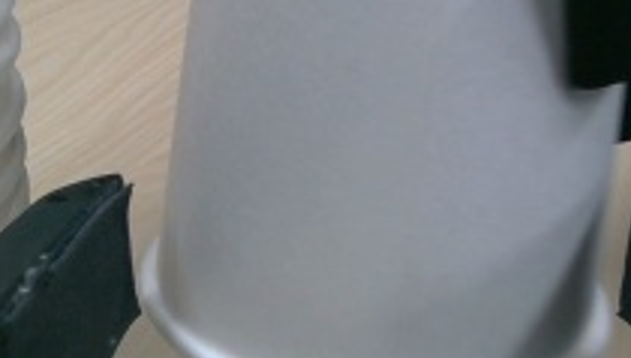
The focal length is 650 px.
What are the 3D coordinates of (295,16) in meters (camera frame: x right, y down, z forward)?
(-0.003, -0.023, 0.090)

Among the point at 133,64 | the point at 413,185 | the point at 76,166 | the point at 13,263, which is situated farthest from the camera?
the point at 133,64

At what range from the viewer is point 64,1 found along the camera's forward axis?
46.5cm

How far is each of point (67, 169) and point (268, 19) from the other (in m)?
0.242

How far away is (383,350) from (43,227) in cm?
5.2

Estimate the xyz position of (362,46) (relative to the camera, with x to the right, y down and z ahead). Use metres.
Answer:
(0.006, -0.018, 0.089)

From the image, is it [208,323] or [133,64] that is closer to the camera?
[208,323]

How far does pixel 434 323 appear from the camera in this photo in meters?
0.100

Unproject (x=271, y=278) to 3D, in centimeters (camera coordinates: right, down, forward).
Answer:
(-0.7, 1.5, 10.2)

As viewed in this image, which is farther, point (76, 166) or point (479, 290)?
point (76, 166)

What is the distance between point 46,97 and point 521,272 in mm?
318

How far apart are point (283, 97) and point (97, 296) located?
0.121ft

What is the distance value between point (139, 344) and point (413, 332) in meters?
0.158

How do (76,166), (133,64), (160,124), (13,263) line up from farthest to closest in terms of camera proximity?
(133,64) → (160,124) → (76,166) → (13,263)

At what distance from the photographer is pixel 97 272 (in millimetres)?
83

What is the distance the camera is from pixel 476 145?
3.64 inches

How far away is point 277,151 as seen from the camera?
0.096 metres

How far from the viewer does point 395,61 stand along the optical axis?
0.089 metres

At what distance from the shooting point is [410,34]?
0.287 ft

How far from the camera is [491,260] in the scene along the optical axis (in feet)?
0.323

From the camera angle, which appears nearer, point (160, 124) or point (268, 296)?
point (268, 296)

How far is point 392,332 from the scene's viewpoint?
3.93 inches
